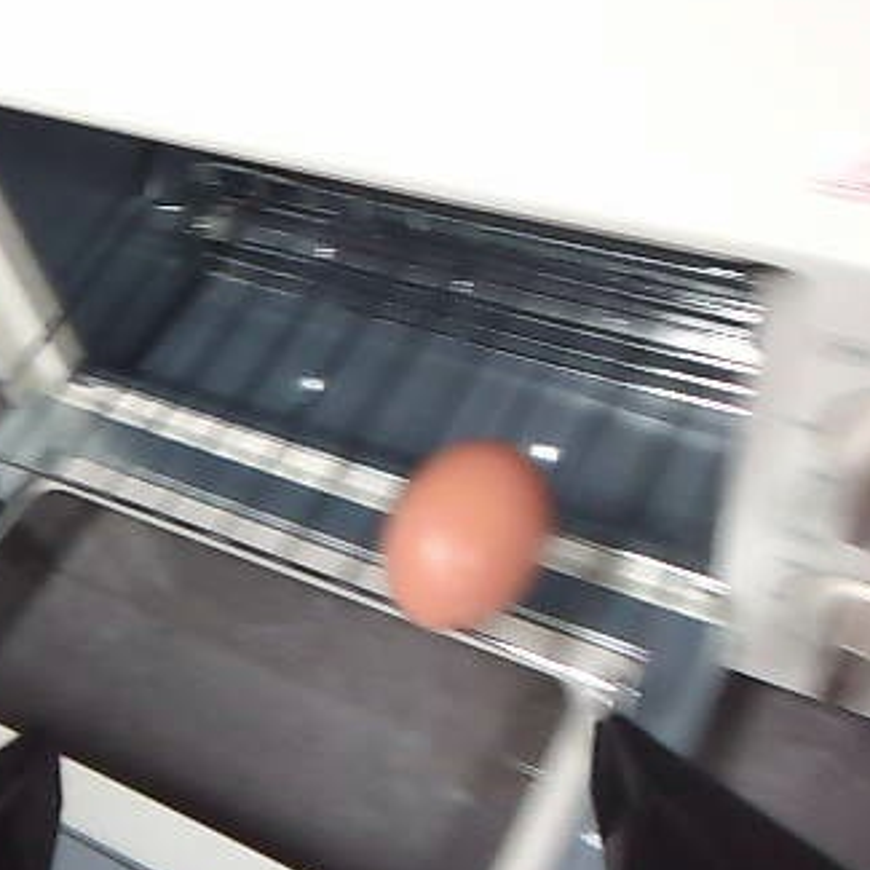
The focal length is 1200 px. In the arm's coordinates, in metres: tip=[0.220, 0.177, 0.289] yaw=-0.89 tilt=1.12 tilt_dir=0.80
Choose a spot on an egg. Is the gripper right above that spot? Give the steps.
Egg: at (472, 515)
Going straight down, the gripper lands: below the picture
Error right in the picture: about 0.003 m
Error up in the picture: about 0.174 m
Picture right, in the arm's axes = (cos(yaw), sin(yaw)) = (cos(-0.89), sin(-0.89)) = (0.629, -0.777)
Picture up, in the arm's axes = (-sin(yaw), cos(yaw)) = (0.777, 0.629)
Move = error right * picture right + error up * picture up = 0.003 * (0.629, -0.777) + 0.174 * (0.777, 0.629) = (0.137, 0.107) m
Target = tip + move = (0.220, 0.177) + (0.137, 0.107) = (0.357, 0.284) m
Distance to move = sqrt(0.137^2 + 0.107^2) = 0.174 m
Lined up (within 0.02 m)? 0.174 >= 0.02, so no
